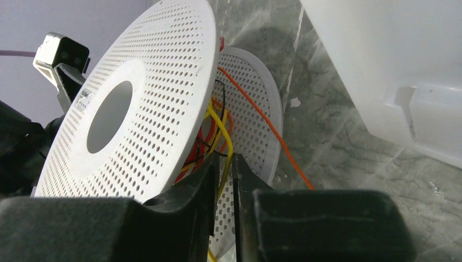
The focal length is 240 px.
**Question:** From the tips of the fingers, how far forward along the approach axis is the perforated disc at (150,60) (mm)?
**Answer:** 56mm

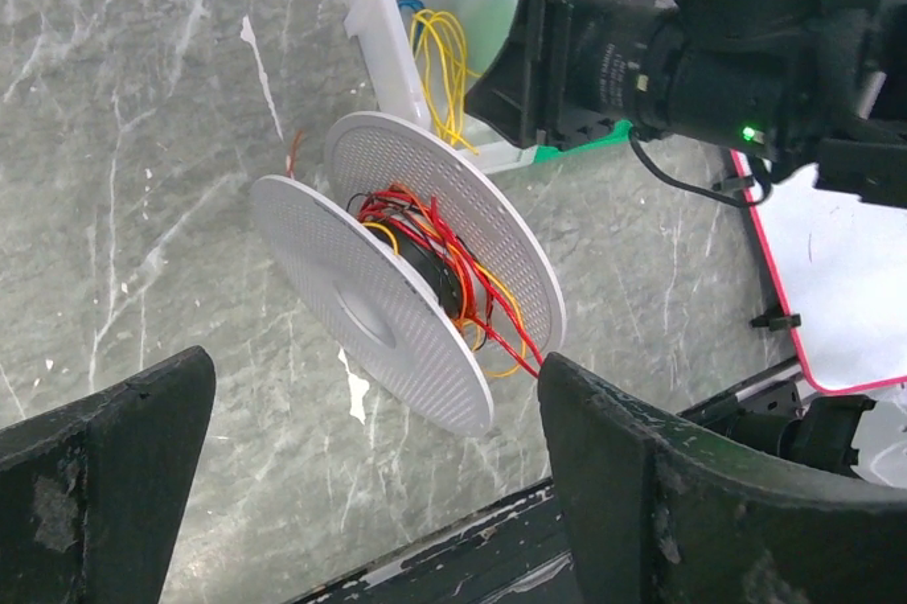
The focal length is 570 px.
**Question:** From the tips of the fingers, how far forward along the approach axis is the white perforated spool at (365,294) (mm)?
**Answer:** 115mm

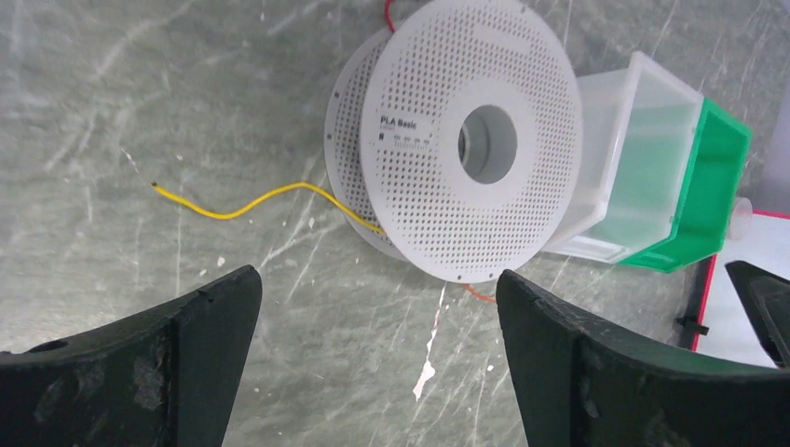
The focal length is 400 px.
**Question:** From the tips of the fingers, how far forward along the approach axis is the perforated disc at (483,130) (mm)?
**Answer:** 180mm

